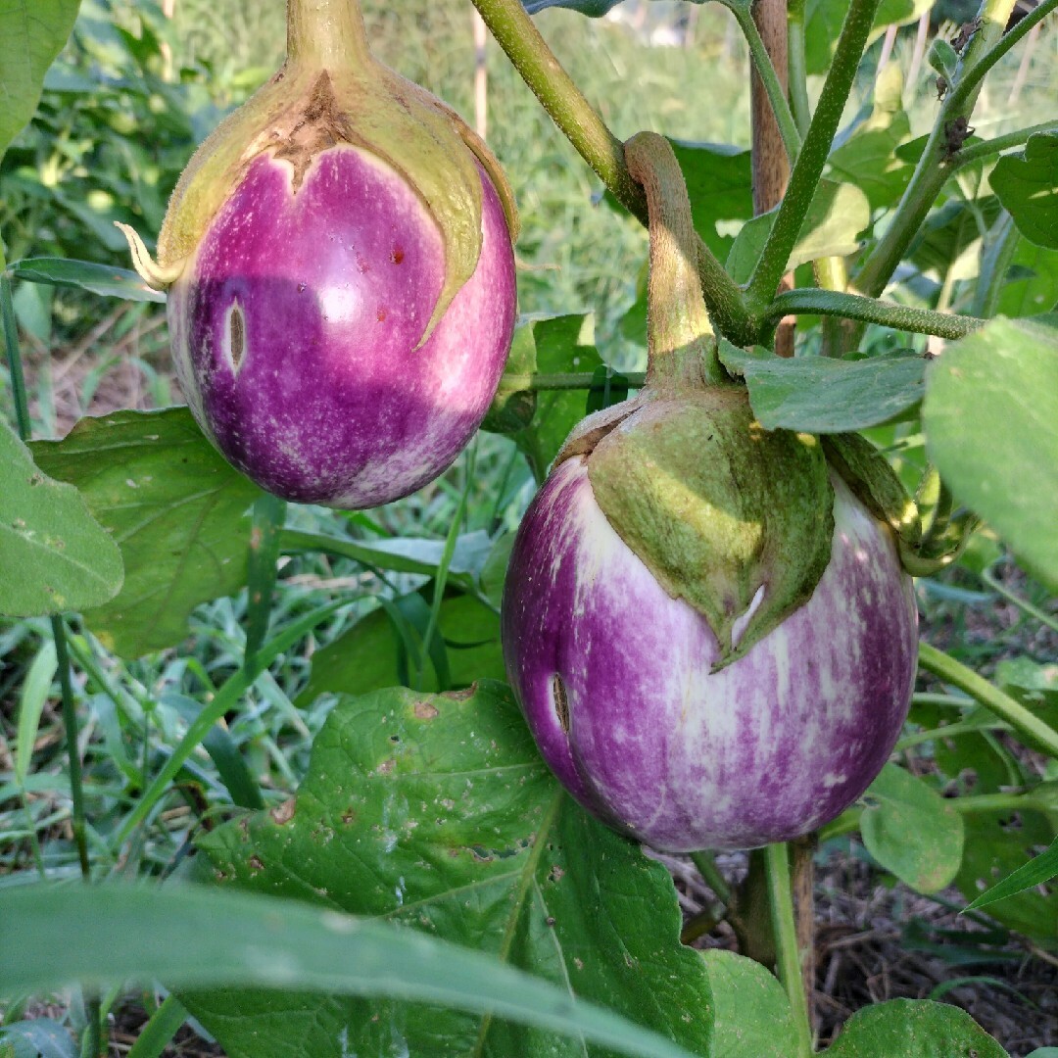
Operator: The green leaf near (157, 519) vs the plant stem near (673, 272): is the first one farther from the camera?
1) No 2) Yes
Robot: 2) Yes
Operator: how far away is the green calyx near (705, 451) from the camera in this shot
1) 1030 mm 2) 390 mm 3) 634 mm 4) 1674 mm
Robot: 2) 390 mm
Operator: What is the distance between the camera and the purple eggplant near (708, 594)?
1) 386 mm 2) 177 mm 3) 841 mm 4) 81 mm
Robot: 1) 386 mm
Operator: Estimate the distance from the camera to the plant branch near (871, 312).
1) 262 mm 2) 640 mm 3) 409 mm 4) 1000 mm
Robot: 3) 409 mm
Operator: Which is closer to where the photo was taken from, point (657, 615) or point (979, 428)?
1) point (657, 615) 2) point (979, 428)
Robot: 2) point (979, 428)
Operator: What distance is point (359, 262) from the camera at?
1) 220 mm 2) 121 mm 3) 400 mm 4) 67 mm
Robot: 3) 400 mm
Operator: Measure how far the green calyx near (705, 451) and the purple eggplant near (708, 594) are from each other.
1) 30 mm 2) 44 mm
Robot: 1) 30 mm
